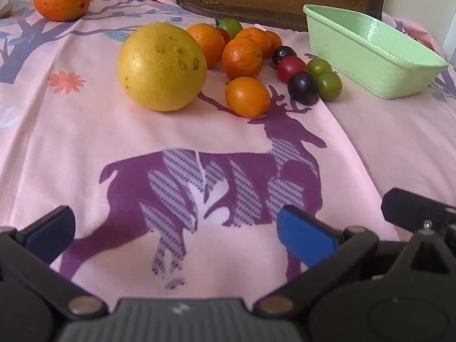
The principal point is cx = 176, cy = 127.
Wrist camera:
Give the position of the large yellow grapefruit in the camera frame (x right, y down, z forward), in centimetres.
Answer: (-1.2, -4.3, 20.3)
